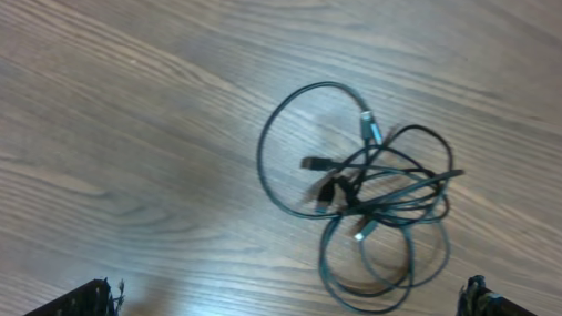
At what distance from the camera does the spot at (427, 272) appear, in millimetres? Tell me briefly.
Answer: From the lens, the spot at (427, 272) is about 448 mm away.
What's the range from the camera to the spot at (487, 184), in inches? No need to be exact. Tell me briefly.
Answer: In camera coordinates, the spot at (487, 184) has a depth of 18 in.
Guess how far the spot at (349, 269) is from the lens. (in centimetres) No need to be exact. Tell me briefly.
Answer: From the viewpoint of this photo, the spot at (349, 269) is 44 cm away.
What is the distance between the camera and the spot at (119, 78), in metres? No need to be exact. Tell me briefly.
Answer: Measured from the camera, the spot at (119, 78) is 0.39 m away.
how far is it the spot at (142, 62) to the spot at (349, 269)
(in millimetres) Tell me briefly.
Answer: The distance from the spot at (142, 62) to the spot at (349, 269) is 335 mm.
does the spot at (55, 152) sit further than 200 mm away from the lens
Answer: yes
